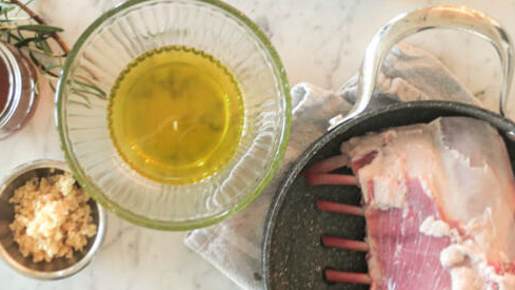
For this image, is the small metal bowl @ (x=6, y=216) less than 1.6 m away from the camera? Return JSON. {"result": true}
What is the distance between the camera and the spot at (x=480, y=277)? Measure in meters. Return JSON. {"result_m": 0.709}
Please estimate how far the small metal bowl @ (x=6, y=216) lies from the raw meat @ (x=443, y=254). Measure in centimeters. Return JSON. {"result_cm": 31.5}
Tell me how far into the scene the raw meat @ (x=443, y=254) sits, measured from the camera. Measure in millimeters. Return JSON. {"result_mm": 713}
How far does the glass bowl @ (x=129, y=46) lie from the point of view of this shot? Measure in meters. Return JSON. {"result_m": 0.761}
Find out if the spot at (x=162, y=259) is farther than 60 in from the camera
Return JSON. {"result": false}
